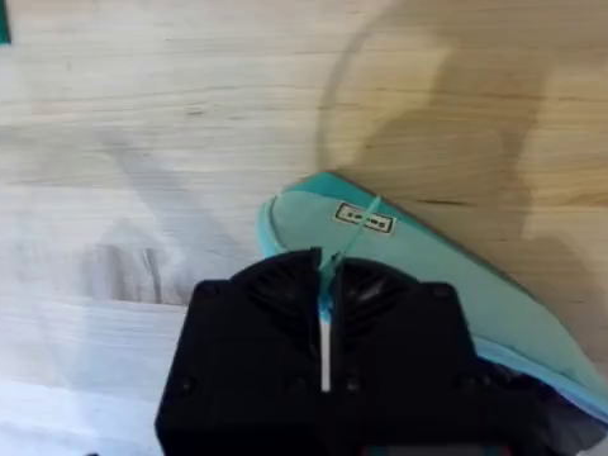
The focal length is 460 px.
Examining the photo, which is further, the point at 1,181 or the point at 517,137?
the point at 1,181

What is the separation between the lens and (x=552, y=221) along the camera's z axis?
0.917 ft

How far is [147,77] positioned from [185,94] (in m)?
0.03

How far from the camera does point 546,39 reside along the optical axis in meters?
0.26

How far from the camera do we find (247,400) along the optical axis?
106 mm

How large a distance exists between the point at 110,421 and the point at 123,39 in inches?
12.44

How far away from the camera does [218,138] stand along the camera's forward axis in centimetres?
32.1

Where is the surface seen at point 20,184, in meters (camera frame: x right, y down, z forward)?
(-0.224, -0.035, 0.374)

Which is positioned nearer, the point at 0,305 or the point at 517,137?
the point at 517,137

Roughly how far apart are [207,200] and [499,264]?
0.20m

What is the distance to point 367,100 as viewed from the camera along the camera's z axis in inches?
11.40

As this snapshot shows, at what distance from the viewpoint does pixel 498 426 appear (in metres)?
0.10

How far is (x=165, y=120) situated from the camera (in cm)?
32.8

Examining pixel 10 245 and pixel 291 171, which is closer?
pixel 291 171

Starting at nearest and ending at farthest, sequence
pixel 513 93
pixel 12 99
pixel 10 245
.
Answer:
1. pixel 513 93
2. pixel 12 99
3. pixel 10 245

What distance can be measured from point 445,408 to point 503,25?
0.24 meters

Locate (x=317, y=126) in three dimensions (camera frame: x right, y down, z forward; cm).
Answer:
(0.9, -6.7, 30.2)

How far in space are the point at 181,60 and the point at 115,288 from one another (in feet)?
0.61

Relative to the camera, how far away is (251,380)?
11.2cm

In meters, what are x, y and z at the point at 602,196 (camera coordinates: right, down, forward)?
(0.177, -0.018, 0.269)

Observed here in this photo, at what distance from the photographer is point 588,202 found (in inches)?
10.69

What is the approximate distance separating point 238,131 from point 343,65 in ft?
0.27

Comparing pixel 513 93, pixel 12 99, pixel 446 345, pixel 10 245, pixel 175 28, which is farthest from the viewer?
pixel 10 245
